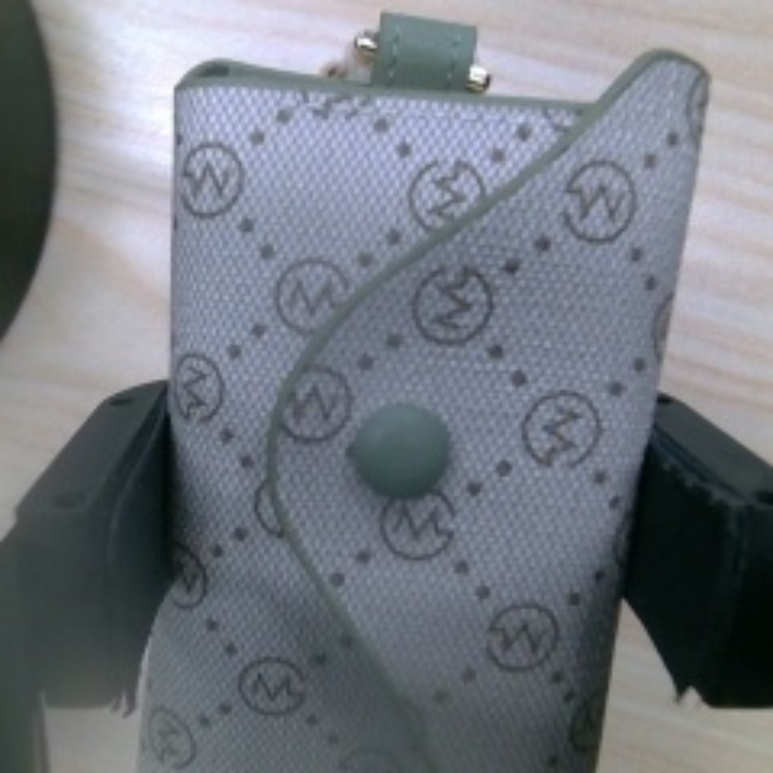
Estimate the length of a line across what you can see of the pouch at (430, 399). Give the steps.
Real size ≈ 5.4 cm
Opposite edges: (171, 385), (650, 412)
Size in pixels = √((650 - 171)² + (412 - 385)²) = 480 px
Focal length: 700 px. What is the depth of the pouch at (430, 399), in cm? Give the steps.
Depth = focal length × real size / size in pixels = 700 × 5.4 / 480 = 7.9 cm
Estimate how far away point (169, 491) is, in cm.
8.6
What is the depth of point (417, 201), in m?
0.07
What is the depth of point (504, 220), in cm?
7.1
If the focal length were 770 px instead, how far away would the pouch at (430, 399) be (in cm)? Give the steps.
Depth = focal length × real size / size in pixels = 770 × 5.4 / 480 = 8.7 cm
